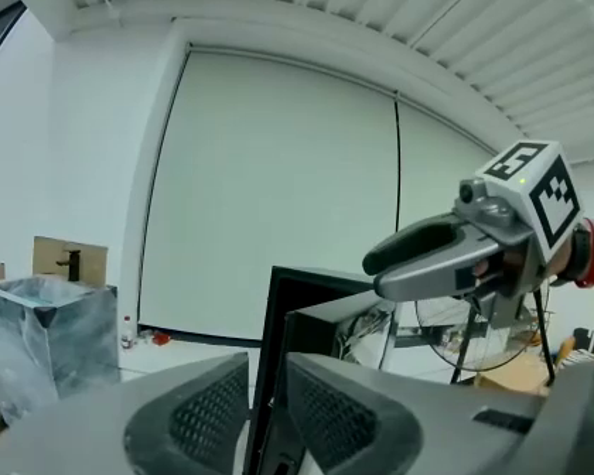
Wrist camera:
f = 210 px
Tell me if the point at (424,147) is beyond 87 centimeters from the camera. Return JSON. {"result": true}
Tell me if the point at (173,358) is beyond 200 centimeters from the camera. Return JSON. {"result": false}
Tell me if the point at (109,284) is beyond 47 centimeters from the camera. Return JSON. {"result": true}
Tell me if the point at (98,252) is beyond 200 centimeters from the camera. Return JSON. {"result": false}
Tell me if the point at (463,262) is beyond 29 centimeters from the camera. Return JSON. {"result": false}
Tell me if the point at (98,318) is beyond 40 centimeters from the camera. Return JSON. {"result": true}
